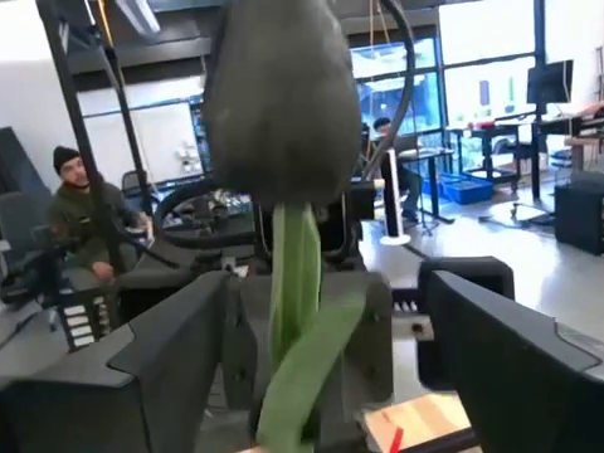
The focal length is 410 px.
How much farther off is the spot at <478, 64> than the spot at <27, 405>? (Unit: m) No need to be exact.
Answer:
4.4 metres
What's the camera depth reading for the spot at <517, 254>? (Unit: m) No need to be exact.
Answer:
3.2 metres
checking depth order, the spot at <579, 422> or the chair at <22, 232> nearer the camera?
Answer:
the spot at <579, 422>
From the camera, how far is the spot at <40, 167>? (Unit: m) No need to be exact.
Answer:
3.9 metres
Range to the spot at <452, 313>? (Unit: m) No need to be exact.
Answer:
0.1 metres
